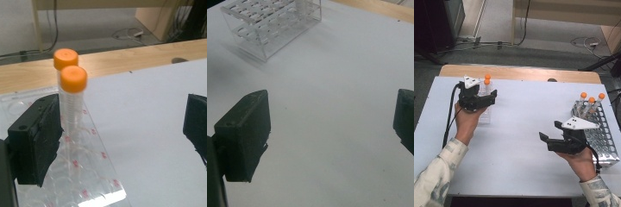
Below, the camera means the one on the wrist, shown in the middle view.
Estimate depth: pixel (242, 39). about 12.9 inches
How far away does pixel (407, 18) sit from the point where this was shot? about 15.6 inches
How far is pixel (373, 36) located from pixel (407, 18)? about 5.2 inches
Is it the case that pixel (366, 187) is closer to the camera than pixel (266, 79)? yes
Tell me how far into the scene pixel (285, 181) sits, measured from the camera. about 7.8 inches
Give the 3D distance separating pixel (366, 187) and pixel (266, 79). about 8.0 inches
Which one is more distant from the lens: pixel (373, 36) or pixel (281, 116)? pixel (373, 36)
